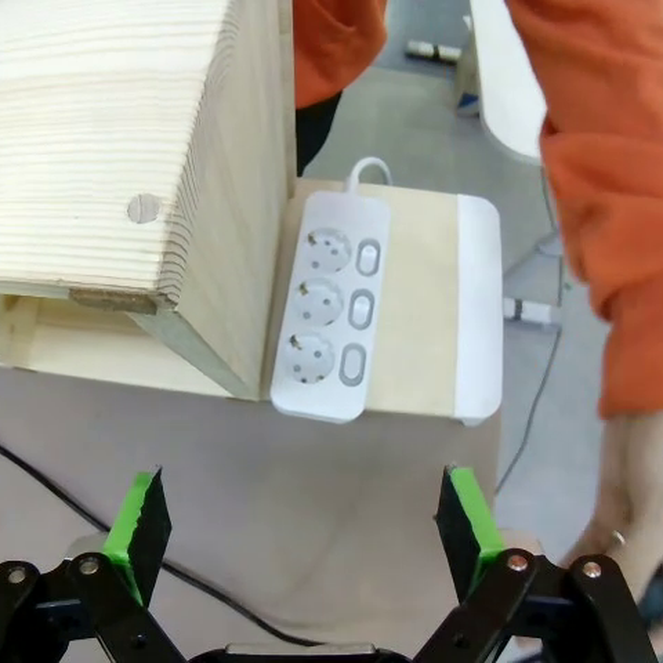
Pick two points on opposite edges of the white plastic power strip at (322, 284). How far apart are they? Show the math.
Physical size ≈ 6.9 cm
Opposite edges: (290, 279), (380, 294)
Apparent size = √((380 − 290)² + (294 − 279)²) = 91 px
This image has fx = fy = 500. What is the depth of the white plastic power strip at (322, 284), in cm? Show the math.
Distance = focal length × physical size / apparent size = 500 × 6.9 / 91 = 37.9 cm
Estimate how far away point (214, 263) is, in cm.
15.8
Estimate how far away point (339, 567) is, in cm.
41.1
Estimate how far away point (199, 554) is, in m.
0.415
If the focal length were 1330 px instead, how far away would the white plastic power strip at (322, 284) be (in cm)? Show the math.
Distance = focal length × physical size / apparent size = 1330 × 6.9 / 91 = 100.8 cm
